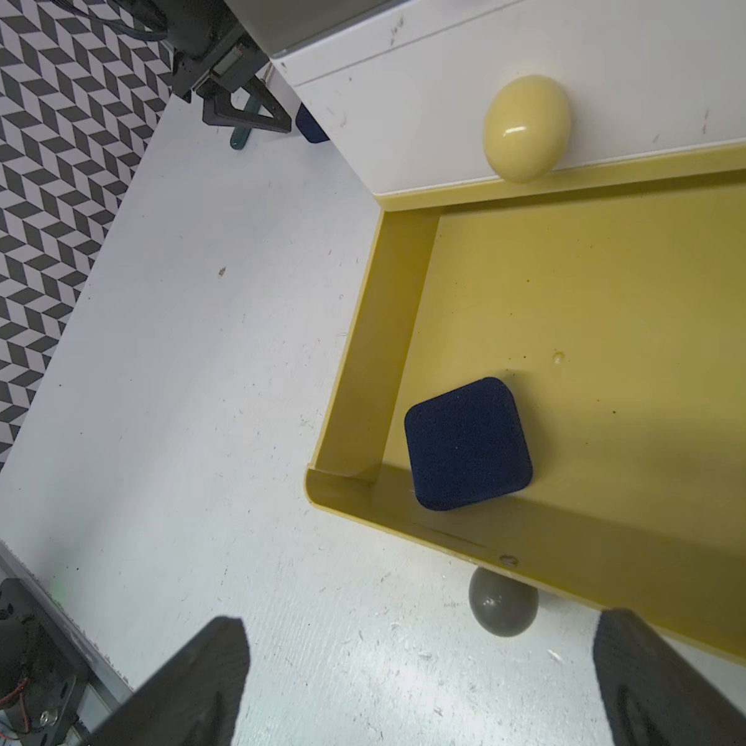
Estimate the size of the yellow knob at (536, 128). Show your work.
Real span: about 2.7 cm
Edge pixels: (483, 128), (570, 128)
Span in the image = 570 - 483 = 87 px
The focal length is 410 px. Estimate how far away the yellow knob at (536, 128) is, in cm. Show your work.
Distance = focal length * real span / span in the image = 410 * 2.7 / 87 = 12.7 cm
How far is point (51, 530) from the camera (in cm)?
41.5
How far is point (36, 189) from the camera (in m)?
0.549
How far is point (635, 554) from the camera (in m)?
0.175
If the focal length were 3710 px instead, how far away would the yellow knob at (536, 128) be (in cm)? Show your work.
Distance = focal length * real span / span in the image = 3710 * 2.7 / 87 = 115.1 cm
